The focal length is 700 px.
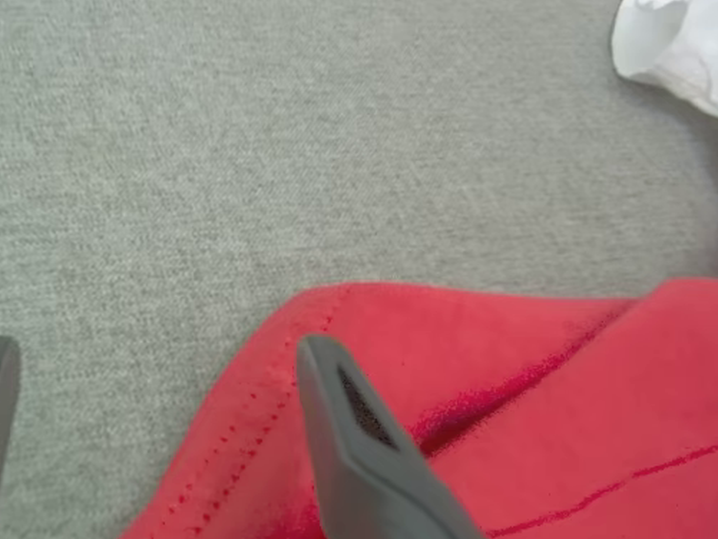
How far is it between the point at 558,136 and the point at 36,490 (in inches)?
6.90

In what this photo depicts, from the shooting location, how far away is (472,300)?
0.472 feet

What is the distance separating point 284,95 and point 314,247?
0.05 m

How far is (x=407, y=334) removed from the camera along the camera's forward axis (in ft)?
0.44

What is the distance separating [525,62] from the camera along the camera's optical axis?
0.24 m

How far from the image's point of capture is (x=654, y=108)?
0.26 meters

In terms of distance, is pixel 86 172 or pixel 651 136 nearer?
pixel 86 172

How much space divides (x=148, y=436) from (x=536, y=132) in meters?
0.15

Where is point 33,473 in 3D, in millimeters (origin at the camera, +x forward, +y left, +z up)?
(99, 49, -32)

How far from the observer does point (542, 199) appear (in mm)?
200

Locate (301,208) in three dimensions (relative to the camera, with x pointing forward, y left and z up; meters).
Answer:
(0.159, 0.013, 0.013)

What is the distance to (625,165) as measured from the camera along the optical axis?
0.742 feet

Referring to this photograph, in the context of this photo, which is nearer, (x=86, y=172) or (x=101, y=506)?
(x=101, y=506)

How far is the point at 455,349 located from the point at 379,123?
0.07 meters

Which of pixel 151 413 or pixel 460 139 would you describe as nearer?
pixel 151 413

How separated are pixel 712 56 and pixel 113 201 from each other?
183 millimetres

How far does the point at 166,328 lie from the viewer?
0.12 metres

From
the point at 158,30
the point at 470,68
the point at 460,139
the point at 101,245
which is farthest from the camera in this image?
the point at 470,68

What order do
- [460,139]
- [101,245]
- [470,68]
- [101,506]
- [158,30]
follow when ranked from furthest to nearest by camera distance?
1. [470,68]
2. [460,139]
3. [158,30]
4. [101,245]
5. [101,506]

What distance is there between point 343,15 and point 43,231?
124 mm

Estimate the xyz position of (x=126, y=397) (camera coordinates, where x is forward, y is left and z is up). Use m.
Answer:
(0.114, 0.039, -0.022)

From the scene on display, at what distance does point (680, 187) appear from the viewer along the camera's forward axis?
23.1cm

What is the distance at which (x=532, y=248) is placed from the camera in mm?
186
